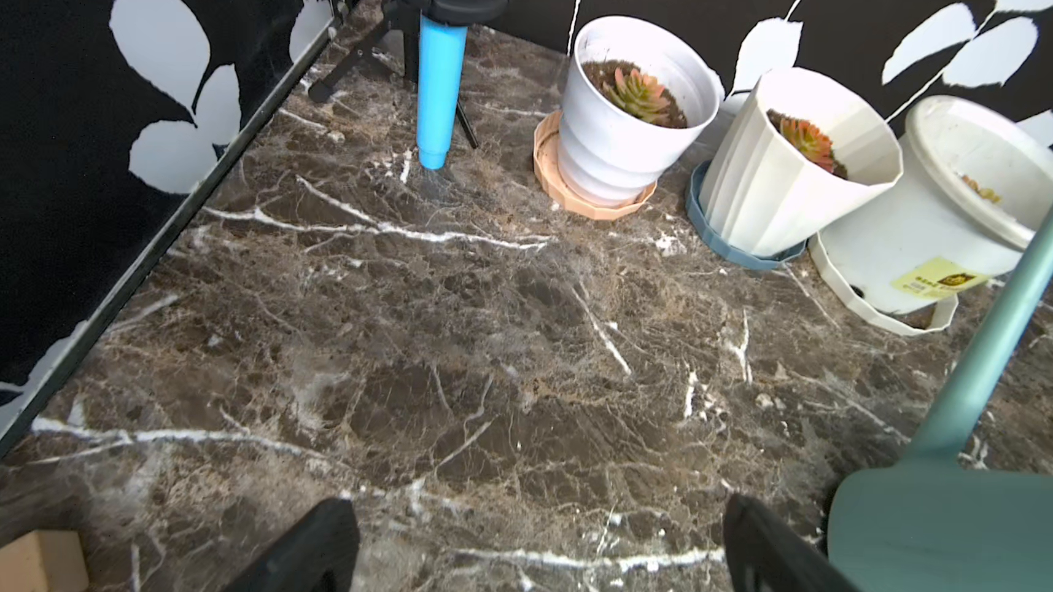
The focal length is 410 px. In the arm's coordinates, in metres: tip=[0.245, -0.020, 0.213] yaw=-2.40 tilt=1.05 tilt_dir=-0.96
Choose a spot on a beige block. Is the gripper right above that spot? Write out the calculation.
Beige block: pixel (48, 567)
Spot straight below the gripper: (469, 543)
Offset right in the picture ~ -0.203 m
Offset up in the picture ~ -0.010 m
Picture right, in the arm's axes = (cos(yaw), sin(yaw)) = (cos(-2.40), sin(-2.40)) = (-0.737, -0.675)
Picture up, in the arm's axes = (-sin(yaw), cos(yaw)) = (0.675, -0.737)
Move = offset right * picture right + offset up * picture up = -0.203 * (-0.737, -0.675) + (-0.010) * (0.675, -0.737) = (0.143, 0.144) m
Goal = tip + move = (0.245, -0.020) + (0.143, 0.144) = (0.388, 0.124) m
Length of the move = sqrt(0.143**2 + 0.144**2) = 0.203 m
Lined up (within 0.02 m)? 0.203 >= 0.02, so no
